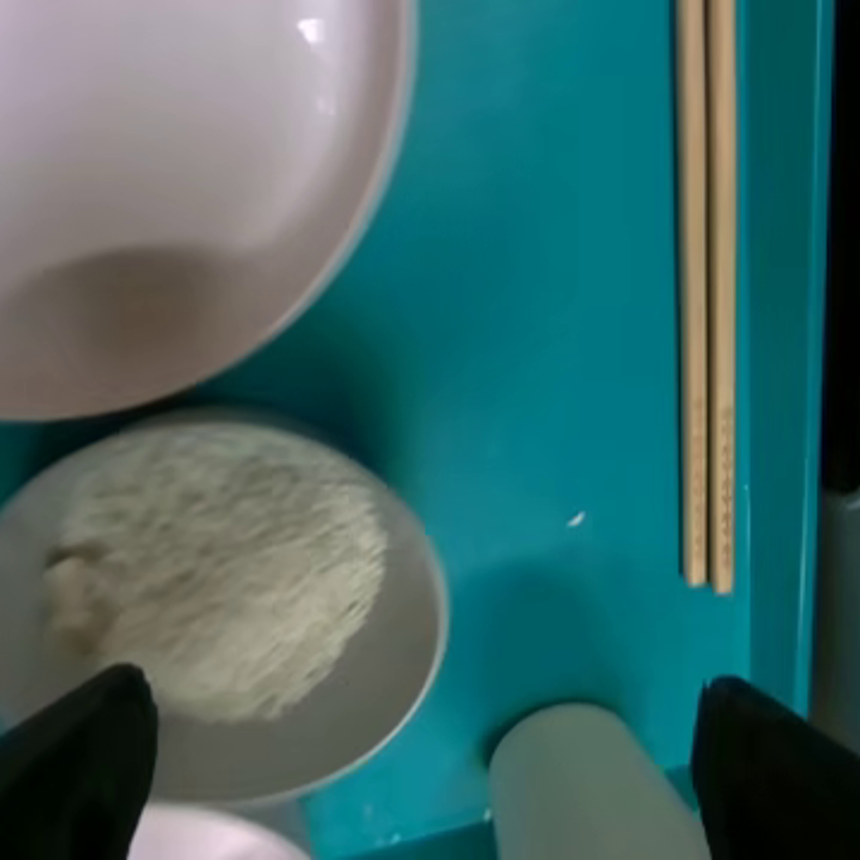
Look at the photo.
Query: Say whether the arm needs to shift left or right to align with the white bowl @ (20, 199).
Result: left
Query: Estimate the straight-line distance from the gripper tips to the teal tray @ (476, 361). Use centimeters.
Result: 14.7 cm
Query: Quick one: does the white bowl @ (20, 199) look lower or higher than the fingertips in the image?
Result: higher
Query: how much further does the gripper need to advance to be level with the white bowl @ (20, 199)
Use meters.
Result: 0.127 m
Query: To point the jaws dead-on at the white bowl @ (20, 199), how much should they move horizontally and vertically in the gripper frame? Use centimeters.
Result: left 10.1 cm and up 4.0 cm
